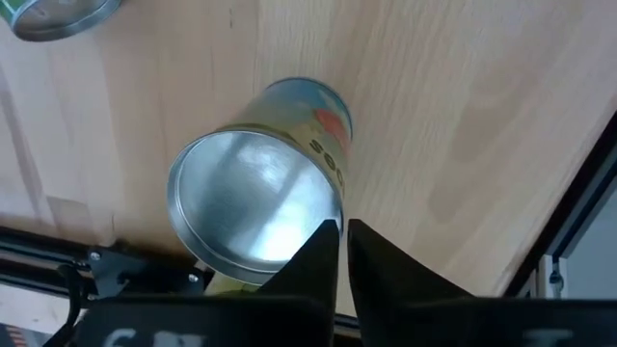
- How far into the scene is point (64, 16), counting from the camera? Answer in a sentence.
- Seen from the camera, point (64, 16) lies at a depth of 20.0 cm.
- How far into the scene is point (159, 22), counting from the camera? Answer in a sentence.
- Seen from the camera, point (159, 22) lies at a depth of 22.7 cm.
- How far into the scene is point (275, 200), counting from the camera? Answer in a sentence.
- Seen from the camera, point (275, 200) lies at a depth of 12.6 cm.
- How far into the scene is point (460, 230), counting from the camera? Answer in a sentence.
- Seen from the camera, point (460, 230) lies at a depth of 22.4 cm.
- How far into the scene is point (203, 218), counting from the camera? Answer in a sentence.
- Seen from the camera, point (203, 218) lies at a depth of 12.8 cm.
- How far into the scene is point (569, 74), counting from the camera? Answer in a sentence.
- Seen from the camera, point (569, 74) lies at a depth of 16.8 cm.
